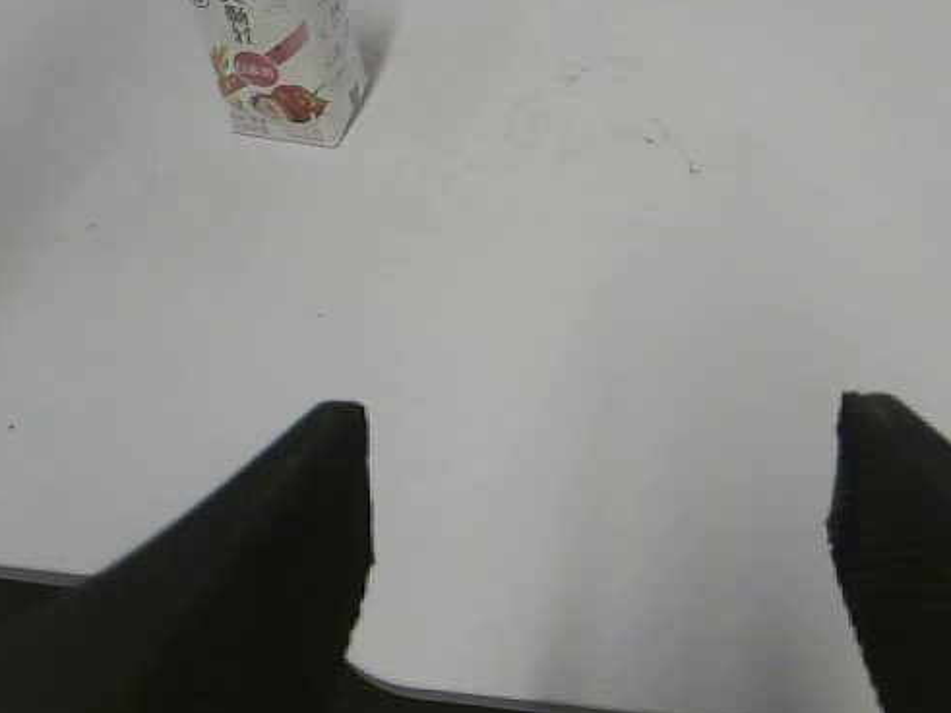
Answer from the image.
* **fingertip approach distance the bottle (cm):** 32.0
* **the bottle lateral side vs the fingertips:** left
